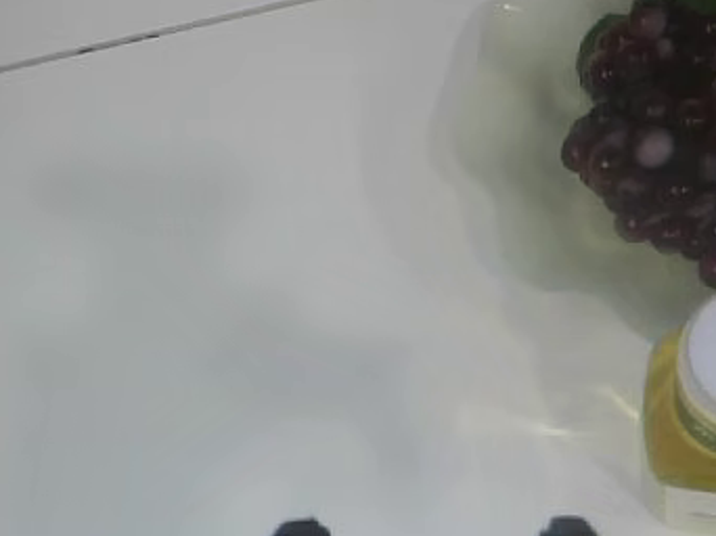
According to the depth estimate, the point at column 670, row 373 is 34.1 cm from the camera.
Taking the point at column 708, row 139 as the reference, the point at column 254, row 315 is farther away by 11.1 cm.
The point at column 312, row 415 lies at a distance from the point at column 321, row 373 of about 2.2 cm.
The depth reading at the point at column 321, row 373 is 53.4 cm.
